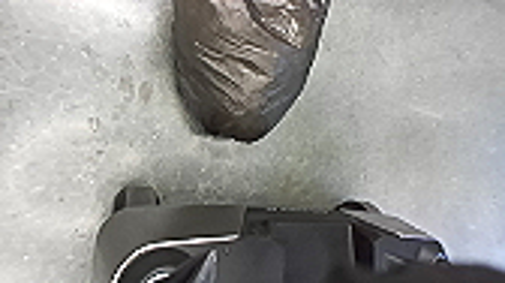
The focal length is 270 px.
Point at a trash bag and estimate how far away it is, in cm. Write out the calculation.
Pixel: (244, 70)
Opposite edges: (175, 70), (308, 70)
Span in the image = 308 - 175 = 133 px
Physical span: about 24.3 cm
Depth = focal length * physical span / span in the image = 270 * 24.3 / 133 = 49.3 cm
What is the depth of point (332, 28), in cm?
80.2
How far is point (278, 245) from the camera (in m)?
0.402
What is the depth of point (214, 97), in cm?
48.4
